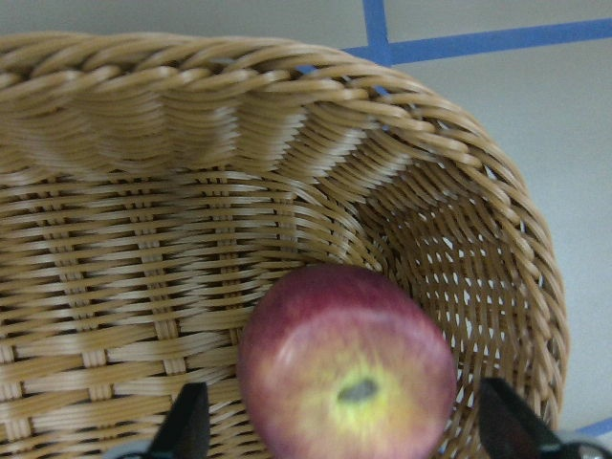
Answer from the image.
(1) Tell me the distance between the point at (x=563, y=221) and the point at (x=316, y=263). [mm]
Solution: Straight line: 151mm.
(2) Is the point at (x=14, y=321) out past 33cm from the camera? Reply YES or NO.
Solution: NO.
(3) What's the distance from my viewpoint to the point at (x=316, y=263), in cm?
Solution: Around 21.2cm.
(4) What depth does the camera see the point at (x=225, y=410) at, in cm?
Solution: 21.0cm.
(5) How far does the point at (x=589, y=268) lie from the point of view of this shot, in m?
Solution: Depth: 0.266m.
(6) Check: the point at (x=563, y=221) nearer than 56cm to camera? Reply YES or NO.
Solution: YES.
